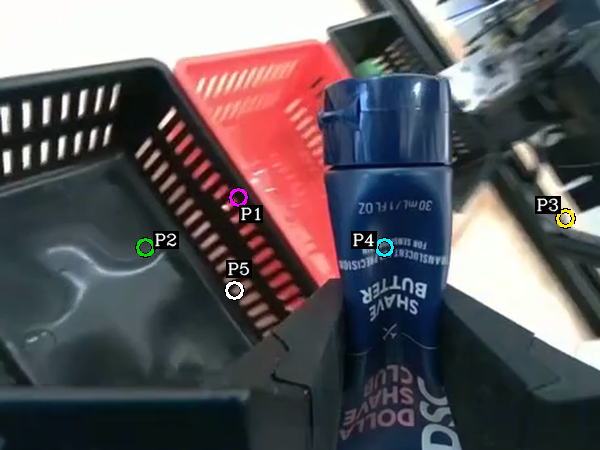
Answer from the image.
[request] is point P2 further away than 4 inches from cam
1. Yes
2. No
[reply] 1
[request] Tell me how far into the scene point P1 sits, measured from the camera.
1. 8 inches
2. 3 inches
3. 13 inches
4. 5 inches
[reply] 1
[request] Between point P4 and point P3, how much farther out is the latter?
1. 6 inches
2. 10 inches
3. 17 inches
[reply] 3
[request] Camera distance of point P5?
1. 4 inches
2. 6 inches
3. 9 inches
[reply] 3
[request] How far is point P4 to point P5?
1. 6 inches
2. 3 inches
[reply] 1
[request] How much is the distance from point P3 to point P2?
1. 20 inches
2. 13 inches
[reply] 1
